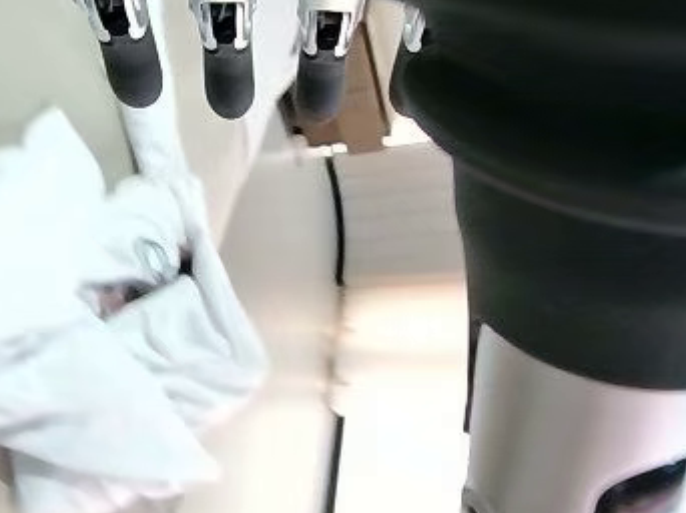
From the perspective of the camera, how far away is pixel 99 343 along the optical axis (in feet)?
1.13

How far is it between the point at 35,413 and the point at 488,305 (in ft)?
1.02

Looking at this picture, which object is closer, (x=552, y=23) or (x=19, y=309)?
(x=552, y=23)

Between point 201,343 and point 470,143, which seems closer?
point 470,143

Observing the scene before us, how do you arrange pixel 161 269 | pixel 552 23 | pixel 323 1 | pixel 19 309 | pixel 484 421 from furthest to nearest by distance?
pixel 161 269 → pixel 19 309 → pixel 323 1 → pixel 484 421 → pixel 552 23

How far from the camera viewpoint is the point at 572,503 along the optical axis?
0.231ft

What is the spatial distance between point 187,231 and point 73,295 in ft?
0.37

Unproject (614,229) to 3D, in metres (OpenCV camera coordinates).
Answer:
(0.022, -0.002, 0.055)

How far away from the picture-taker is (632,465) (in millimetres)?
66

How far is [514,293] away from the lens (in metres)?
0.06

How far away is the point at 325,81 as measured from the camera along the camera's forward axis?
0.532 feet

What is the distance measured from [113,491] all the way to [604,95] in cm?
40.5

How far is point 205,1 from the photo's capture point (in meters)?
0.14

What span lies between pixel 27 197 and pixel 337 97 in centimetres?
23.2

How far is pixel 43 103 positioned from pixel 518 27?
381 millimetres

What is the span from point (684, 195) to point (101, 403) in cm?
34.2

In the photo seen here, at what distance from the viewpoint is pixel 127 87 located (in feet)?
0.52

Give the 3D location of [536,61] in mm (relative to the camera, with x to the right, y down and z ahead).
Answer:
(16, -16, 54)

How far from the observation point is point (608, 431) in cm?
6.4

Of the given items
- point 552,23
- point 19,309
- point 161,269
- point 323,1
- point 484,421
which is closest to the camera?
point 552,23

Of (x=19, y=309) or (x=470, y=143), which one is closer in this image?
(x=470, y=143)

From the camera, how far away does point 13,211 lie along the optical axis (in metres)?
0.32

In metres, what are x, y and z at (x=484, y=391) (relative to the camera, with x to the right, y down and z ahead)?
(0.016, 0.015, 0.072)
